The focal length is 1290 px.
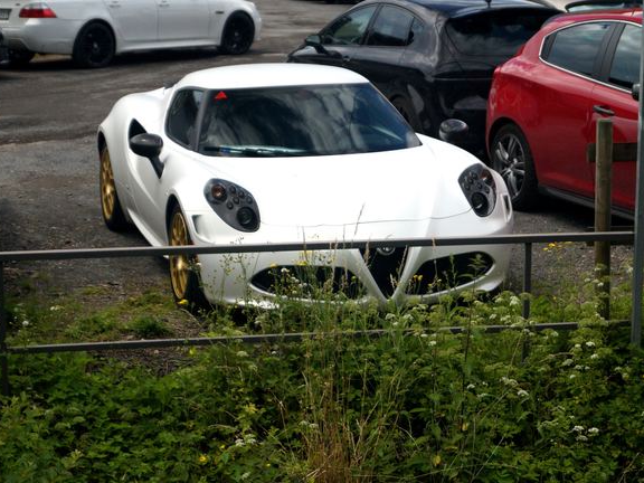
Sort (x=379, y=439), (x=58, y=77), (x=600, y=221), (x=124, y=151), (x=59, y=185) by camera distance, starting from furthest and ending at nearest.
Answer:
(x=58, y=77) > (x=59, y=185) > (x=124, y=151) > (x=600, y=221) > (x=379, y=439)

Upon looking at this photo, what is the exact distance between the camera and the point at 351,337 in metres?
6.00

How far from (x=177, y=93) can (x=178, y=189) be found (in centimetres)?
155

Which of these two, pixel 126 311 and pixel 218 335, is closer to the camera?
pixel 218 335

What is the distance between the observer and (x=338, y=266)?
23.5 ft

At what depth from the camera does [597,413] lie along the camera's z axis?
593 cm

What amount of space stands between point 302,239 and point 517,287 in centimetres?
169

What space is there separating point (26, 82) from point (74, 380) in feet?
43.1

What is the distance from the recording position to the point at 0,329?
594 centimetres

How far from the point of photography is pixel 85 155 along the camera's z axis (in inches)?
523

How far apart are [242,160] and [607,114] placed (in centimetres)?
256

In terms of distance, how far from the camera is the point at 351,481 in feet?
17.4

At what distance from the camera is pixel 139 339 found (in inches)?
279

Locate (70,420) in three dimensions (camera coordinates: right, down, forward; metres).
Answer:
(-1.11, 0.79, 5.72)

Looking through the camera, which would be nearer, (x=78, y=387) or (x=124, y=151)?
(x=78, y=387)

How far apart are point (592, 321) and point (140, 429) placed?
7.18 feet

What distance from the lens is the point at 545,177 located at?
10266 millimetres

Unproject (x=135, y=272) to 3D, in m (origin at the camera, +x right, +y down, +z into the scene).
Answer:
(-1.29, 0.21, 8.92)

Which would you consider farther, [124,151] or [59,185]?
[59,185]

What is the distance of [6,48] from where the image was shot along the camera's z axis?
18391mm

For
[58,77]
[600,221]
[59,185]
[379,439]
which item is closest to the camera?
[379,439]

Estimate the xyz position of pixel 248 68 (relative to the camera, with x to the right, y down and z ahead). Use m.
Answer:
(-0.54, -1.27, 9.51)

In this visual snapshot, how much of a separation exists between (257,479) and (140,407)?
821 millimetres
